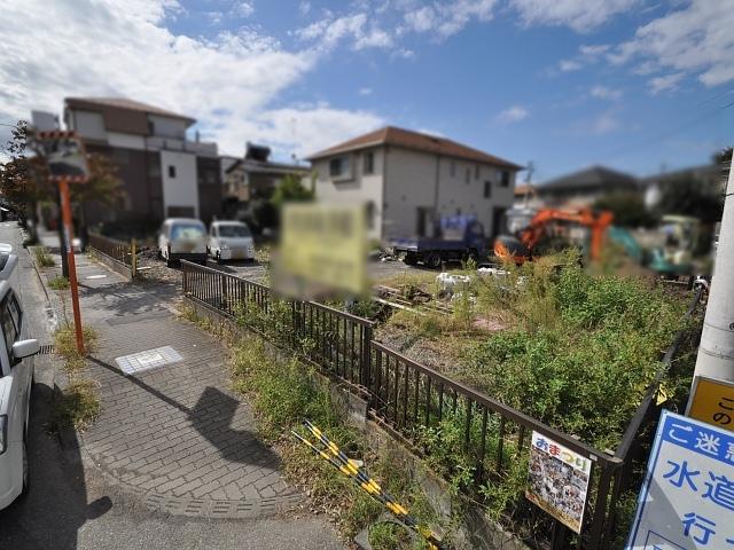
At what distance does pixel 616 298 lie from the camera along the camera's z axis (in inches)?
199

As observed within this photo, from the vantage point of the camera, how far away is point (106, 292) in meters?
7.69

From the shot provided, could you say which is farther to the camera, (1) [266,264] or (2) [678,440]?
(2) [678,440]

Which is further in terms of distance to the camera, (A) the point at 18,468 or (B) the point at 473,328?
(B) the point at 473,328

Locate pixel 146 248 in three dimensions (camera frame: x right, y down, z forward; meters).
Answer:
(-1.74, -0.21, 2.84)

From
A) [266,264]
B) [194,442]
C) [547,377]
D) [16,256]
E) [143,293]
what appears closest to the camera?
[266,264]

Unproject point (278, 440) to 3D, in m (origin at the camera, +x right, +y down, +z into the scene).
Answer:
(-1.00, 1.86, 4.04)

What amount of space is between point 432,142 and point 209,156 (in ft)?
4.69

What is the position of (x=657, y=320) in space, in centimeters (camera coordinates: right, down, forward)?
(393, 61, 487)

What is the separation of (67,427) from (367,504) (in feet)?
11.7

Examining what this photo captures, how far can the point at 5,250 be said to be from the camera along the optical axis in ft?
15.1

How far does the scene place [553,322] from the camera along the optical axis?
5.46 m

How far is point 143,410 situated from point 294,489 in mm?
2348

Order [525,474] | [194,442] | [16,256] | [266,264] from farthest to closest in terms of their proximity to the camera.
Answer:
[16,256] → [194,442] → [525,474] → [266,264]

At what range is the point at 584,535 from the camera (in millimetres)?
2326

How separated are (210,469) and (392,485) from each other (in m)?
1.85

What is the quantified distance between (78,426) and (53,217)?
2658 mm

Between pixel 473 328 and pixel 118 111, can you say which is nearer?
pixel 118 111

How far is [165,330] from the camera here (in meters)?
6.93

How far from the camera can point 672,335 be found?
15.1 ft

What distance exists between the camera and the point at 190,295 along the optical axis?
773 centimetres

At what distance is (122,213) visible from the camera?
199cm

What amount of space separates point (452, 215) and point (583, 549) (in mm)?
2401
